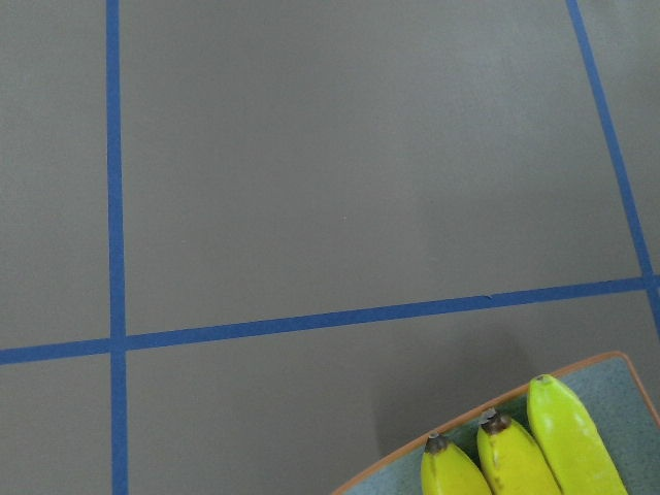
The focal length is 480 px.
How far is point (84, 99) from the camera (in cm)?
37.1
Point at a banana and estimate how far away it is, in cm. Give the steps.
Position in the image: (562, 425)
Endpoints: (544, 454), (596, 428)
Size in pixels = √((596 − 544)² + (454 − 428)²) = 58 px
Actual size ≈ 3.2 cm
Depth = focal length × actual size ÷ size in pixels = 480 × 3.2 ÷ 58 = 26.5 cm
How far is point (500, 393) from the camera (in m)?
0.357
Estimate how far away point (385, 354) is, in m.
0.353
